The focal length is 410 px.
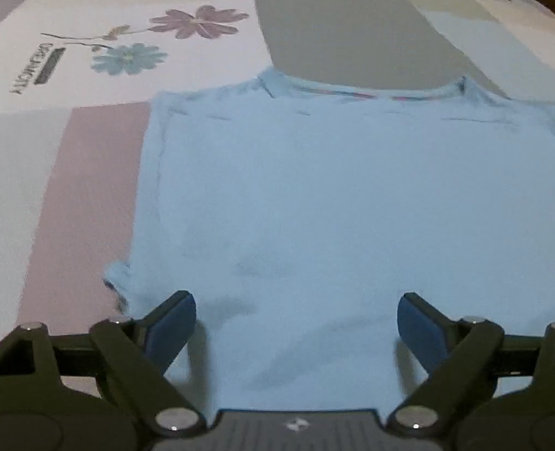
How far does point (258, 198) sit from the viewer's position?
227mm

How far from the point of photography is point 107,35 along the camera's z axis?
37.2 centimetres

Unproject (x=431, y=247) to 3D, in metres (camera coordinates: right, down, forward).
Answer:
(0.085, 0.013, 0.215)

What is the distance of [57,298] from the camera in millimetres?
180

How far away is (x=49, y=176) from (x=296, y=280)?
0.552 ft

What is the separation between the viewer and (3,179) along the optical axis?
0.225m

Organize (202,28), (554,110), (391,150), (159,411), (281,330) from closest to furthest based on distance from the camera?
(159,411)
(281,330)
(391,150)
(554,110)
(202,28)

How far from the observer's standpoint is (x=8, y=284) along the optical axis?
180 millimetres

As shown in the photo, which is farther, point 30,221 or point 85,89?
point 85,89

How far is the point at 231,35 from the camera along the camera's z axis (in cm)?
38.3

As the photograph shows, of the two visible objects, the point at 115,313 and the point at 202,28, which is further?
the point at 202,28

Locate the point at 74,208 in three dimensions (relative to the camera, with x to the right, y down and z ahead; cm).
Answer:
(-11.8, -0.9, 21.7)

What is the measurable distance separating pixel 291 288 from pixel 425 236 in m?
0.086

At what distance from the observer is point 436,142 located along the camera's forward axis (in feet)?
0.915

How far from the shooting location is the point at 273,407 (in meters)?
0.152

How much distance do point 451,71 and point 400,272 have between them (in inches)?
10.94

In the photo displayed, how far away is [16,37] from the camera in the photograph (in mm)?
362

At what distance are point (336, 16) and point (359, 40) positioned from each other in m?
0.071

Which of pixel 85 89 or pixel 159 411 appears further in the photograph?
pixel 85 89

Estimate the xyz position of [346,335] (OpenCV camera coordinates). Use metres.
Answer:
(0.031, 0.049, 0.177)

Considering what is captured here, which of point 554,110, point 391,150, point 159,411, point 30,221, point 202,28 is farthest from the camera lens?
point 202,28

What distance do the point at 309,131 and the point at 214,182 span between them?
81 millimetres

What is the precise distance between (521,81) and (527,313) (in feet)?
1.062
